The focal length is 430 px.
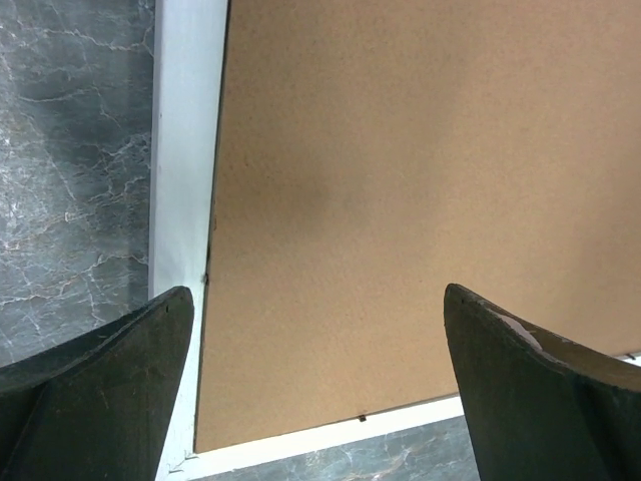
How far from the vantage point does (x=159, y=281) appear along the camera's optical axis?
161 mm

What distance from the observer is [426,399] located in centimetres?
26.3

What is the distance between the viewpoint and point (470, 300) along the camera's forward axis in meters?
0.125

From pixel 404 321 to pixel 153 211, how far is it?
136mm

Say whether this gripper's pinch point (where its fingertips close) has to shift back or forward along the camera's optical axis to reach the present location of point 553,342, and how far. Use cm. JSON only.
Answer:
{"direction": "back", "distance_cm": 5.5}

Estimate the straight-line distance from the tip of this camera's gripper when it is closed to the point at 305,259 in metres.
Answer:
0.040

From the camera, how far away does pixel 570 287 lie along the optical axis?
267 mm

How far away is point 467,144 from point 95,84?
14.7cm

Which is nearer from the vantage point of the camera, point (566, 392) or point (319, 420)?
point (566, 392)

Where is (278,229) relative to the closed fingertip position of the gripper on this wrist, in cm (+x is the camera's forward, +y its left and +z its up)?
(2.7, 1.6, 2.3)

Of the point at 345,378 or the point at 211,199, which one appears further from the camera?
the point at 345,378

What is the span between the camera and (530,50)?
181 millimetres

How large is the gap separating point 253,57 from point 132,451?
121 millimetres

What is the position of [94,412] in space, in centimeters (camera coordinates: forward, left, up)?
(8.4, 4.4, -3.4)

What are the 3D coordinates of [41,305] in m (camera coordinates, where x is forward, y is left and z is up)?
(0.163, 0.106, -0.025)

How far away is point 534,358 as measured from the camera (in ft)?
0.280

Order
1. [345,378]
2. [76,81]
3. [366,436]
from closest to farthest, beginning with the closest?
[76,81] < [345,378] < [366,436]

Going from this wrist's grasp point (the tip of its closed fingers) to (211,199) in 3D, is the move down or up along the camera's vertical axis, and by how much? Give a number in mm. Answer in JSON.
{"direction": "up", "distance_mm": 34}

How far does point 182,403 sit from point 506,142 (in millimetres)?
187

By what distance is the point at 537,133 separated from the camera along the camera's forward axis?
0.202 meters

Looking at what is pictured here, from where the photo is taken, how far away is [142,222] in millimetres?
166

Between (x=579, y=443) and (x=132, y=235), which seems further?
(x=132, y=235)

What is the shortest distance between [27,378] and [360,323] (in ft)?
0.521

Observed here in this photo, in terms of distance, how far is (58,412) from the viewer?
7.3cm

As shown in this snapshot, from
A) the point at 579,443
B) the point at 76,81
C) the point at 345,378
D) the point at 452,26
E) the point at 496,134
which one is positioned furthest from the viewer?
the point at 345,378

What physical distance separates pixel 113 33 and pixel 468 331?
143 mm

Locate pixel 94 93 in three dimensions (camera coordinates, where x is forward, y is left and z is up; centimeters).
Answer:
(14.2, 7.4, 4.8)
